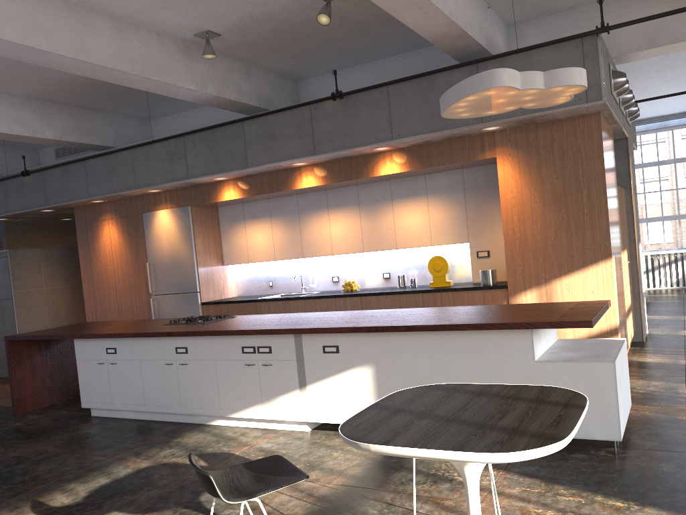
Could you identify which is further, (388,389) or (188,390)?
(188,390)

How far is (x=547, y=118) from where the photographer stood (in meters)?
5.97

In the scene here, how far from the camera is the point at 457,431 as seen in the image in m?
1.97

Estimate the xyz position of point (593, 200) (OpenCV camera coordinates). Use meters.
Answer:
(2.27, -0.70, 5.98)

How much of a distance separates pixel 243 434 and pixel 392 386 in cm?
156

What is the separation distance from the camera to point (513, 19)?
6618 mm

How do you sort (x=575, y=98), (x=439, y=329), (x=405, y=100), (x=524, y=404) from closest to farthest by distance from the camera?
(x=524, y=404), (x=439, y=329), (x=575, y=98), (x=405, y=100)

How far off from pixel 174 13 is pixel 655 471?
18.1 ft

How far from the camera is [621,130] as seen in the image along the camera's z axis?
718 centimetres

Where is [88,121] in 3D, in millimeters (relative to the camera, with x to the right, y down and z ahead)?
(-4024, -2149, 8538)

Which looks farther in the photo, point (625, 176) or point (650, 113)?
point (650, 113)

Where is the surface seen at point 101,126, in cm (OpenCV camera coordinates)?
(-392, -212, 872)

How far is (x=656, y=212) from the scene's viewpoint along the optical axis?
14047 mm

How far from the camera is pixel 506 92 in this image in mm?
4473

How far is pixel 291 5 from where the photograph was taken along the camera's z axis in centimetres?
568

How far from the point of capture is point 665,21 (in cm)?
606

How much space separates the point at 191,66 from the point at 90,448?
3.99 m

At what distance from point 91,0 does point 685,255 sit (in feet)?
42.5

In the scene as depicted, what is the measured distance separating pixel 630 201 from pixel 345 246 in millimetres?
3829

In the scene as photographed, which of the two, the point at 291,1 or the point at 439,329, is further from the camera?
the point at 291,1

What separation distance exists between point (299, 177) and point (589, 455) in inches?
194

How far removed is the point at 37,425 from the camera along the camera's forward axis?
6522 millimetres

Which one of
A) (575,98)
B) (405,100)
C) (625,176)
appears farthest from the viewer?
(625,176)
